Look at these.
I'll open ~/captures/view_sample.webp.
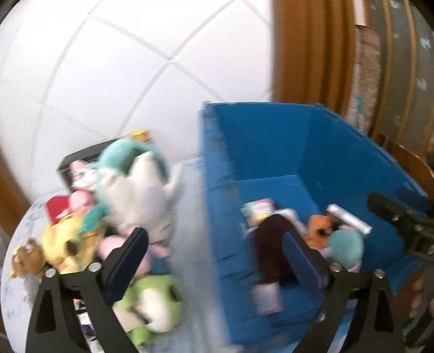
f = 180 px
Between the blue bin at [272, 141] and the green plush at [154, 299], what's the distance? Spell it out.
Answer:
fifty-seven centimetres
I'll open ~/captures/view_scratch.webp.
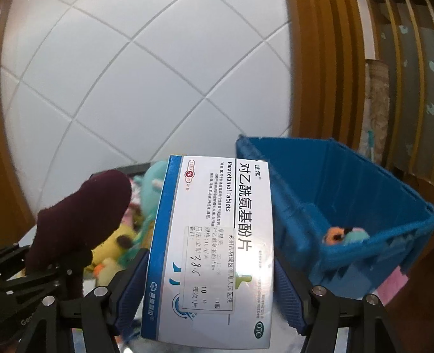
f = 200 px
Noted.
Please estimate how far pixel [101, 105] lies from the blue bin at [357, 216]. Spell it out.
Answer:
one hundred five centimetres
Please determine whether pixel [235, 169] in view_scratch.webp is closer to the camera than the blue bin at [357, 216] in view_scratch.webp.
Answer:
yes
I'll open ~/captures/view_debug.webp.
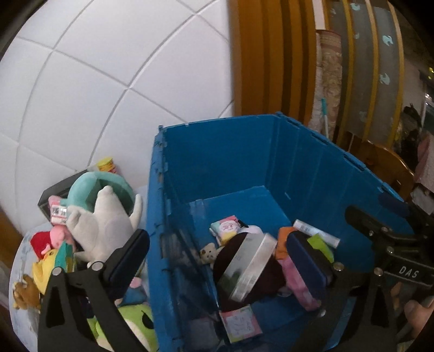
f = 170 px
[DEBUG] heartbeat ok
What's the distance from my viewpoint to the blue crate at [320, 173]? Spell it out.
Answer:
thirty-six centimetres
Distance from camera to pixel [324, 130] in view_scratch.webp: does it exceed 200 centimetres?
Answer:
no
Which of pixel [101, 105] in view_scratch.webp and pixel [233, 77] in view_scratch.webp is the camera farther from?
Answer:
pixel [233, 77] in view_scratch.webp
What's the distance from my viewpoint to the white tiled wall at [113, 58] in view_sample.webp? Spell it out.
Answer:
forty-six centimetres
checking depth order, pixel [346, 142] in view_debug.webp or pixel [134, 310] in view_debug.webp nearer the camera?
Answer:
pixel [134, 310] in view_debug.webp
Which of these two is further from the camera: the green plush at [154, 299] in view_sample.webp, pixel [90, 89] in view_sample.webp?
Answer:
pixel [90, 89] in view_sample.webp
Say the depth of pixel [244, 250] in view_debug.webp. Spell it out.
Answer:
thirty-one centimetres
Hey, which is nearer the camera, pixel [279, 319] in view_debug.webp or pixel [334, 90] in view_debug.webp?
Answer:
pixel [279, 319] in view_debug.webp
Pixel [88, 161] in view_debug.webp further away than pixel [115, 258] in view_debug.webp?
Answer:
yes
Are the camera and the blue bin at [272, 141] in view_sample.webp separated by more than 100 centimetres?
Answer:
no
